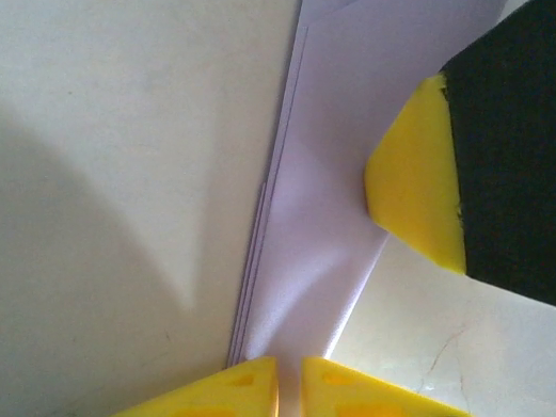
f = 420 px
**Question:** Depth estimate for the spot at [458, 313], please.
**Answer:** 14.3 cm

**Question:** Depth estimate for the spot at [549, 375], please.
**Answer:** 19.0 cm

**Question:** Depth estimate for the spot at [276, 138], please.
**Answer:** 9.6 cm

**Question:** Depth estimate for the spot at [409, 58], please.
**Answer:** 12.2 cm

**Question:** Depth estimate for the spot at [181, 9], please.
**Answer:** 8.2 cm

